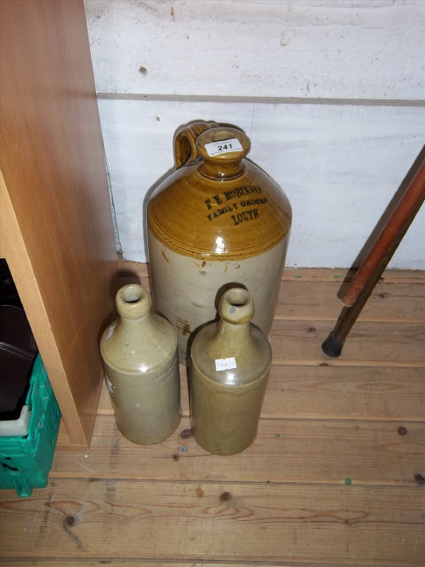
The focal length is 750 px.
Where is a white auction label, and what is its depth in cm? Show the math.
Position in the image: (223, 147)
Edge pixels: (206, 150), (240, 144)
Apparent size = sqrt((240 - 206)^2 + (150 - 144)^2) = 35 px
True size: about 4.9 cm
Depth = focal length * true size / apparent size = 750 * 4.9 / 35 = 105.0 cm
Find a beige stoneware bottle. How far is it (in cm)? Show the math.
Position in the image: (215, 230)
Edge pixels: (183, 360), (222, 127)
Apparent size = sqrt((222 - 183)^2 + (360 - 127)^2) = 236 px
True size: about 35.4 cm
Depth = focal length * true size / apparent size = 750 * 35.4 / 236 = 112.5 cm
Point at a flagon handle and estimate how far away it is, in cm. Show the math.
Position in the image: (189, 141)
Edge pixels: (176, 168), (203, 121)
Apparent size = sqrt((203 - 176)^2 + (168 - 121)^2) = 54 px
True size: about 8.8 cm
Depth = focal length * true size / apparent size = 750 * 8.8 / 54 = 122.2 cm
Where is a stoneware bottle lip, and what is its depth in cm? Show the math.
Position in the image: (133, 302)
Edge pixels: (130, 284), (136, 319)
Apparent size = sqrt((136 - 130)^2 + (319 - 284)^2) = 36 px
True size: about 4.9 cm
Depth = focal length * true size / apparent size = 750 * 4.9 / 36 = 102.1 cm
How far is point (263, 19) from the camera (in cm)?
116.3
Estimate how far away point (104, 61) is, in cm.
121.2
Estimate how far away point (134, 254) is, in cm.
152.4
